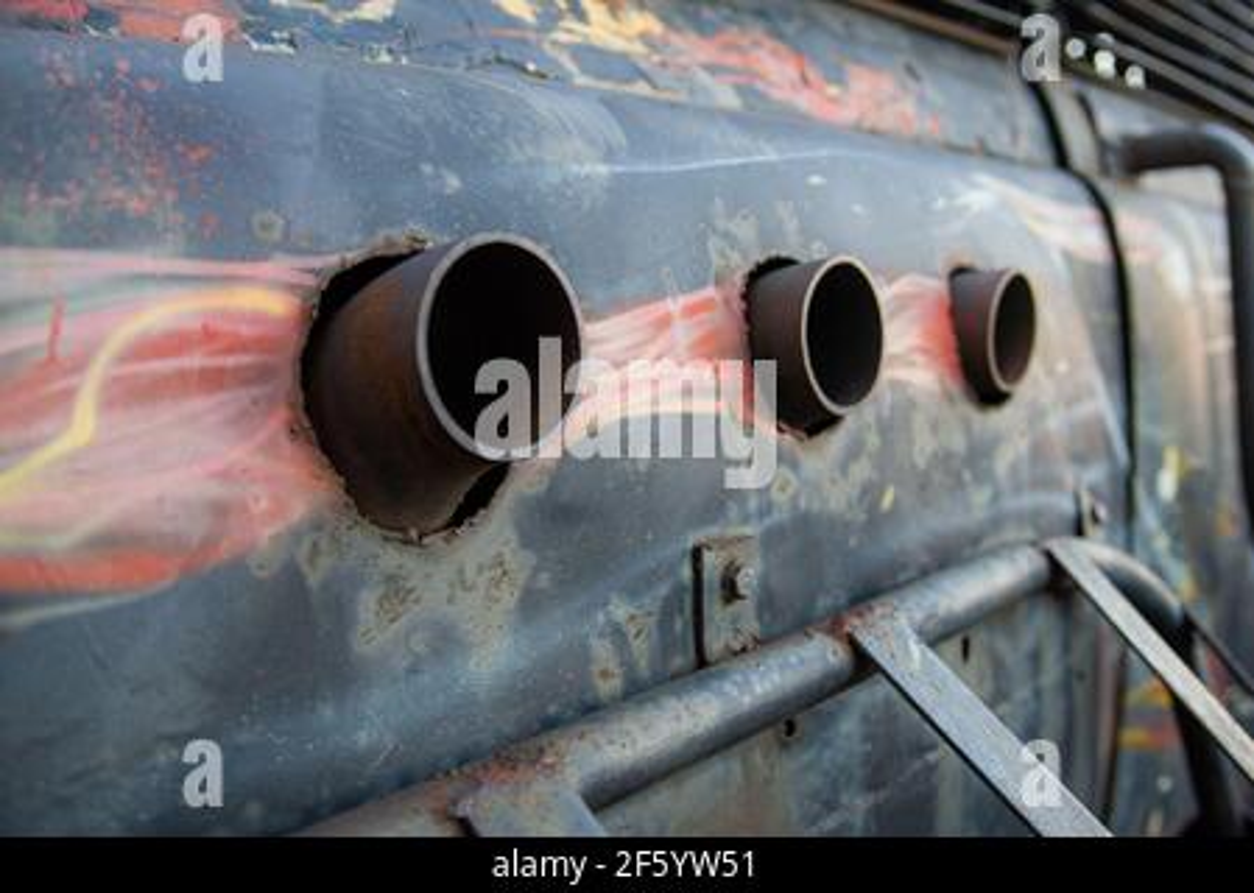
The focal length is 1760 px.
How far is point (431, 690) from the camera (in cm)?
75.7
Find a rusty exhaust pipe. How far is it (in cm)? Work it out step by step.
Location: (434, 372)
Edges: (347, 489), (537, 249)
Span in pixels = √((537 - 347)² + (489 - 249)²) = 306 px
Real span ≈ 12.7 cm
Depth = focal length · real span / span in pixels = 1760 · 12.7 / 306 = 73.0 cm
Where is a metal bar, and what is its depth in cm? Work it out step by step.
Location: (761, 701)
Edges: (316, 827), (1179, 609)
Span in pixels = √((1179 - 316)² + (827 - 609)²) = 890 px
Real span ≈ 42.9 cm
Depth = focal length · real span / span in pixels = 1760 · 42.9 / 890 = 84.8 cm
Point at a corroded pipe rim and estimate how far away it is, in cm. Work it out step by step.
Location: (425, 333)
Edges: (476, 456), (501, 233)
Span in pixels = √((501 - 476)² + (456 - 233)²) = 224 px
Real span ≈ 8.9 cm
Depth = focal length · real span / span in pixels = 1760 · 8.9 / 224 = 69.9 cm
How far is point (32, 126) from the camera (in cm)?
67.4
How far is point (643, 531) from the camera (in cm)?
85.2
